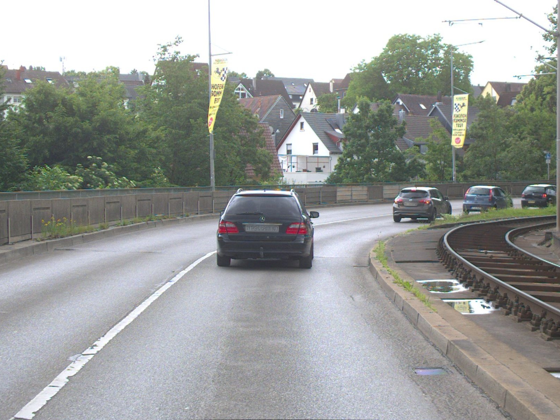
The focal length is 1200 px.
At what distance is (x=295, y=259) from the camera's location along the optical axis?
70.2 feet

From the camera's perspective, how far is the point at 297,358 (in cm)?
1091

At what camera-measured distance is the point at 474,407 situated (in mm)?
8539

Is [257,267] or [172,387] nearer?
[172,387]

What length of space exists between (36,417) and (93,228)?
23.3 m

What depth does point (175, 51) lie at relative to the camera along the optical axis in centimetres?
6457

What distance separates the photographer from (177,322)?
1364 centimetres

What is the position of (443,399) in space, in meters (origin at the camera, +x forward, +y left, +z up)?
(8.89, -1.21, -1.40)

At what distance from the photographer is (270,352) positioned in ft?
36.9

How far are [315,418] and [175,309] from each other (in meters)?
7.00

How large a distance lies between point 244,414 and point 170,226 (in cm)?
3237

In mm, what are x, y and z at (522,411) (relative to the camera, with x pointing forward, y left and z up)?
(7908, -1594, -1316)

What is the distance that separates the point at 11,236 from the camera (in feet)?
78.2

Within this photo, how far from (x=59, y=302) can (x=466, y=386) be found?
294 inches

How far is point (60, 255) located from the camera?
25.0 metres

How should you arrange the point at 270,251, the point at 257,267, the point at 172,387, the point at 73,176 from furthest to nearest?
the point at 73,176 > the point at 257,267 > the point at 270,251 > the point at 172,387

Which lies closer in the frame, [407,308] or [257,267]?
[407,308]

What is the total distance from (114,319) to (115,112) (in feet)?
138

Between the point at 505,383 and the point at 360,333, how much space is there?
424 centimetres

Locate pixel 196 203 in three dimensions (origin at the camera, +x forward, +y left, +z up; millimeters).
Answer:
(45986, 3199, 227)

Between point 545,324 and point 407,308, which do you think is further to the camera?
point 407,308

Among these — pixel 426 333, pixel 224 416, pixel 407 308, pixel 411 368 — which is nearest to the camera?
pixel 224 416

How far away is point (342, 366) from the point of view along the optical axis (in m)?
10.4
